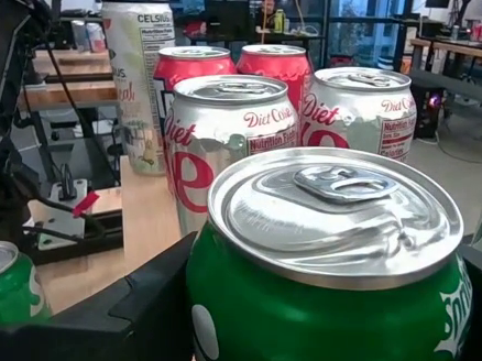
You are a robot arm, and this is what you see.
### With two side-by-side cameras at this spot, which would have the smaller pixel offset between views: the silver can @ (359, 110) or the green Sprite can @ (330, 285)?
the silver can

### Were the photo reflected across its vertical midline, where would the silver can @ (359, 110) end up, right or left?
left

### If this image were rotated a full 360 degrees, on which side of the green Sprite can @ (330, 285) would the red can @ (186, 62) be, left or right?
left

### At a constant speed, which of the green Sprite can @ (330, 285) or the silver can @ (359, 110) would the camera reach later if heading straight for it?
the silver can

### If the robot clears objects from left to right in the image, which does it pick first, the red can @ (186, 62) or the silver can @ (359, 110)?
the red can

